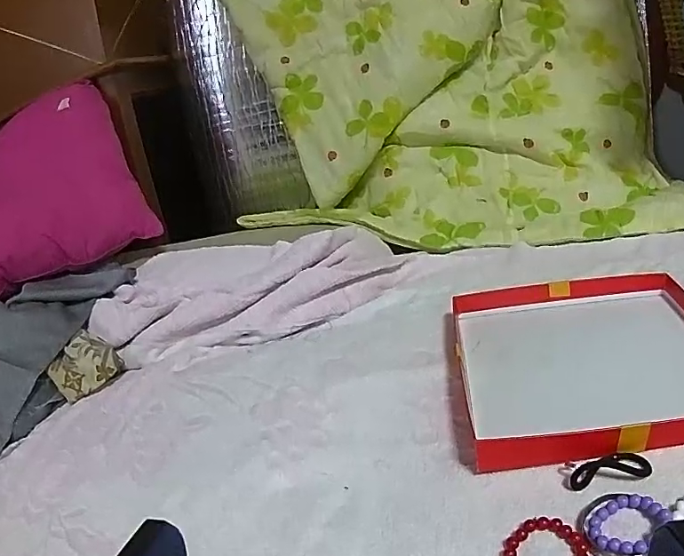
**The shallow red box at (622, 440) nearer to the lens than the magenta cushion at (44, 190)? Yes or no?**
yes

**Depth reading at the spot at pixel (46, 450)?**
0.584m

**The spot at pixel (32, 537) or the spot at pixel (109, 9): which one is nearer the camera?**
the spot at pixel (32, 537)

**Estimate the distance from the camera to the spot at pixel (663, 275).**
0.570m

